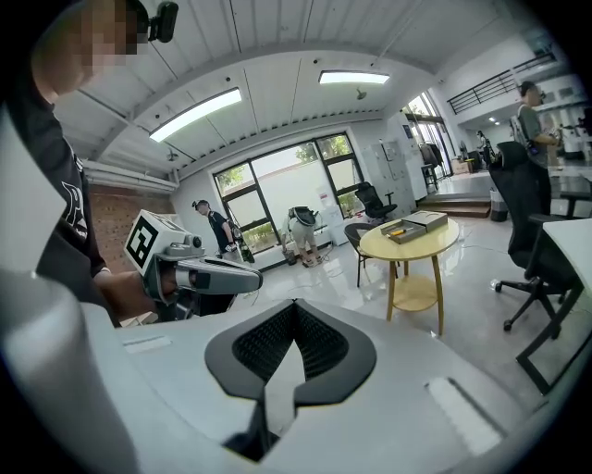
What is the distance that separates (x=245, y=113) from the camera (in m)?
1.831

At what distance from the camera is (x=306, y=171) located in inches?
126.47

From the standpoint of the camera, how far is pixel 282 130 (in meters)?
2.651

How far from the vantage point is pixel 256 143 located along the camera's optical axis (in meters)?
2.629

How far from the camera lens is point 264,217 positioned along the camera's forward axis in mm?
3225

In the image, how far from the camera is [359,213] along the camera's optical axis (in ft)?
9.604

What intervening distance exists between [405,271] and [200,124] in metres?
3.188

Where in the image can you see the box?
[414,228]

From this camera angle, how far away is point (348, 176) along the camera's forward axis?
3.365m

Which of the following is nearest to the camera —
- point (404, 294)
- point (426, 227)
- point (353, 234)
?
point (426, 227)

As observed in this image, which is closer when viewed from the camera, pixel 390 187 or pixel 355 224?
pixel 355 224

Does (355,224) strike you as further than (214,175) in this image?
No

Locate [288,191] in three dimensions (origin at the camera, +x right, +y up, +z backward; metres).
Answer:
(-0.205, 0.966, -3.212)

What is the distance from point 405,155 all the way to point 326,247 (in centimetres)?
347.4

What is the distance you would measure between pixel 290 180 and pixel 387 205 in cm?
220.8

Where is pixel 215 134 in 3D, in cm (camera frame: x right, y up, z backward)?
(-148.0, 178.5, -204.6)

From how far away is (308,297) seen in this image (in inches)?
65.67

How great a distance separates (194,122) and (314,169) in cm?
261.4
